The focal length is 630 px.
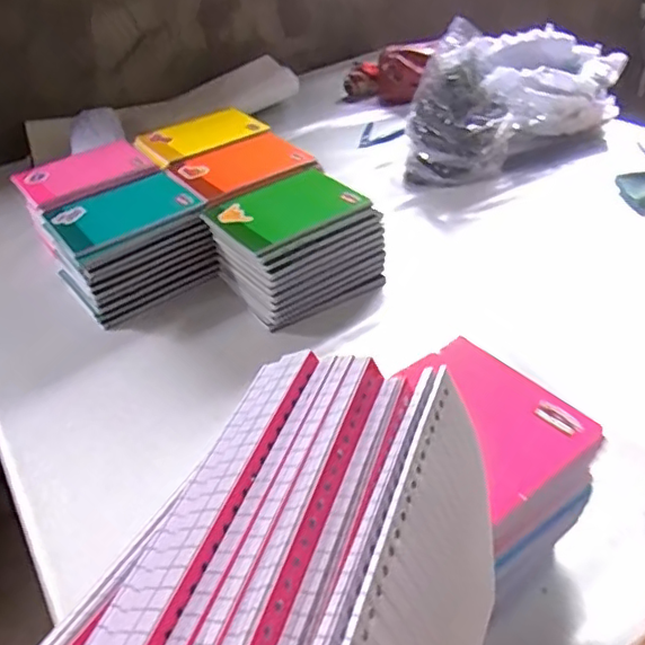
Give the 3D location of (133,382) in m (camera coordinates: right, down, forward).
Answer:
(-0.248, 0.079, 0.823)

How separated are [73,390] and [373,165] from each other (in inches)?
26.81

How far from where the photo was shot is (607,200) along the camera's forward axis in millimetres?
1030

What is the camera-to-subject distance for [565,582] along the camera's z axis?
551 mm

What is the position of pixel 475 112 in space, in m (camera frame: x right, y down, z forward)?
(0.256, -0.353, 1.047)

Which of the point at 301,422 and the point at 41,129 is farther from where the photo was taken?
the point at 41,129

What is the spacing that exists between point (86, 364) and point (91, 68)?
937 millimetres

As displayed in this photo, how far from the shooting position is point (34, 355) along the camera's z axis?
2.752 ft

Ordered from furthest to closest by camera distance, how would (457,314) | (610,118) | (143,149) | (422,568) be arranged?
(610,118), (143,149), (457,314), (422,568)

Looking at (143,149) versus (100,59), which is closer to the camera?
(143,149)

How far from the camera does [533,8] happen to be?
6.275ft

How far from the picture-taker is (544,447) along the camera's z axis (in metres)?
0.448

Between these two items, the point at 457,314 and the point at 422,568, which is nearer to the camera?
the point at 422,568

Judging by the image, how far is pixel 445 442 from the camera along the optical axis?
0.739ft

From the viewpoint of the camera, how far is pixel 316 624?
165mm

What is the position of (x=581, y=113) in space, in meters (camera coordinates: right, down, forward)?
(0.496, -0.401, 1.196)

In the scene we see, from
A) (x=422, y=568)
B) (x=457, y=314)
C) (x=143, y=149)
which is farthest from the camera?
(x=143, y=149)

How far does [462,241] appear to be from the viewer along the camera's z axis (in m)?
1.028

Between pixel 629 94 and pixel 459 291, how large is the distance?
4.153 feet

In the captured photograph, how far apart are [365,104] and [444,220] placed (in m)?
0.514

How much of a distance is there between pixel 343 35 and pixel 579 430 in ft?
5.274

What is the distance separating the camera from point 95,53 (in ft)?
4.761

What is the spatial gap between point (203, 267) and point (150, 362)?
178 mm
